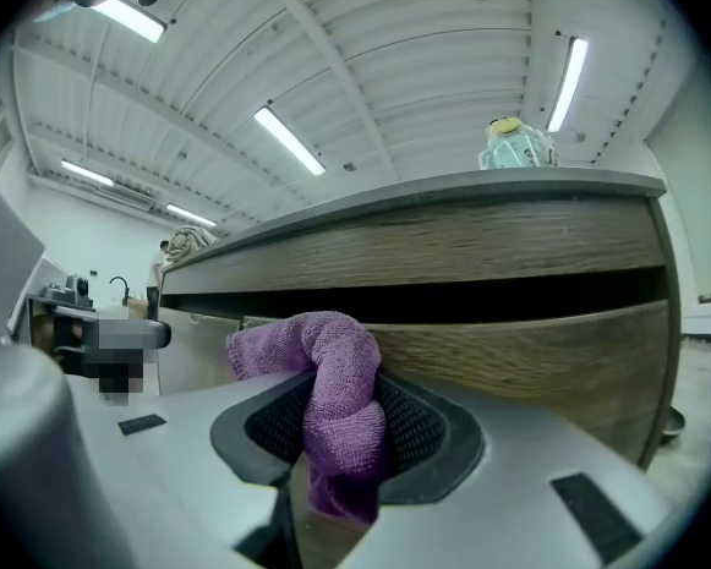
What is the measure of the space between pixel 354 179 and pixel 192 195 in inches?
125.89

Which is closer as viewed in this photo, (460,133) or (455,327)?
(455,327)

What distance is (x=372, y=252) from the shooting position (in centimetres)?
12.0

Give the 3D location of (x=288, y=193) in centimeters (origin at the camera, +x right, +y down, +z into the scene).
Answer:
(-122.1, -165.5, 304.6)

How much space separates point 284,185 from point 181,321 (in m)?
3.313

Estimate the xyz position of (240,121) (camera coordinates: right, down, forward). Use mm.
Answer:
(-1380, -1979, 1557)

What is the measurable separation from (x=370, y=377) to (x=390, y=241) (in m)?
0.081

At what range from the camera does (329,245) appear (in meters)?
0.135

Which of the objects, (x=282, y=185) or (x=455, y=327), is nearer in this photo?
(x=455, y=327)

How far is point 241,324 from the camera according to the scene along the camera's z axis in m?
0.171

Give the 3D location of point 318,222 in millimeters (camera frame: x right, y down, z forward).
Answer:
(-29, -50, 141)

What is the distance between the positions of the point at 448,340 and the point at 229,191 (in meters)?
4.147

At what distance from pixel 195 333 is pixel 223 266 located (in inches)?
4.69

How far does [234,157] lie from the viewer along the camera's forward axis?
1.999m

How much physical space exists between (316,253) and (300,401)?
100mm

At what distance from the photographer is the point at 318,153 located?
2274 millimetres

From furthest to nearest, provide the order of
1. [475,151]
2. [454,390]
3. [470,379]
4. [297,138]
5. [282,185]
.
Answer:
[282,185]
[475,151]
[297,138]
[470,379]
[454,390]

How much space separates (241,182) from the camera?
2.703 m

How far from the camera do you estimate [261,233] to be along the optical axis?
0.162m

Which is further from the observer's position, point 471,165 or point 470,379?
point 471,165

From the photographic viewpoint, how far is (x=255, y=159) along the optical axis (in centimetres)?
224.8

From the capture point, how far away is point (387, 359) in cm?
11.0

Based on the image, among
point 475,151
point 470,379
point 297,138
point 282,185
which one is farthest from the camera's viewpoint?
point 282,185
